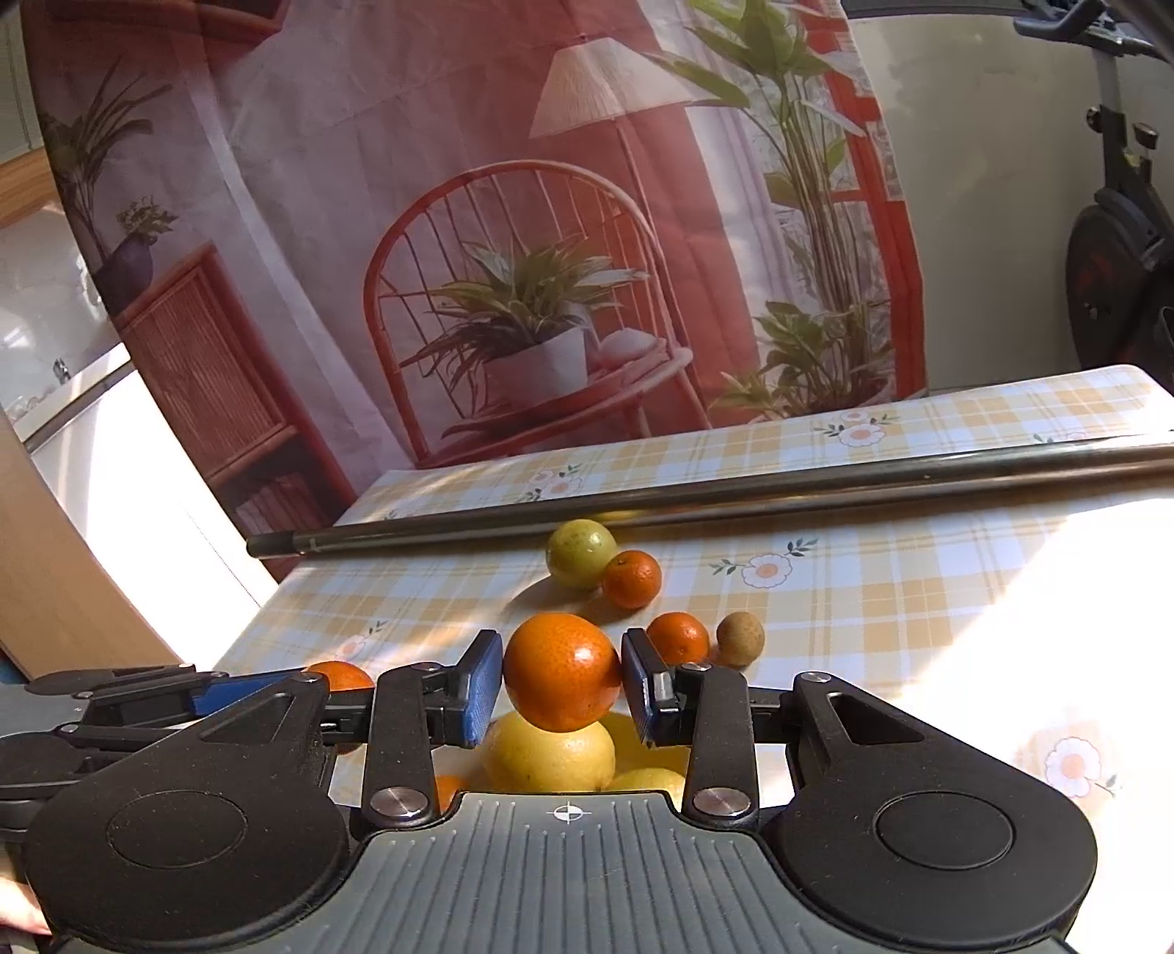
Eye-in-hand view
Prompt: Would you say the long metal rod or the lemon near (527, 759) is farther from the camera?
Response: long metal rod

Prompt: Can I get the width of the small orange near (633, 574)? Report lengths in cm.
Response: 3.5

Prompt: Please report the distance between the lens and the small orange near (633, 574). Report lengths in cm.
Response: 32.7

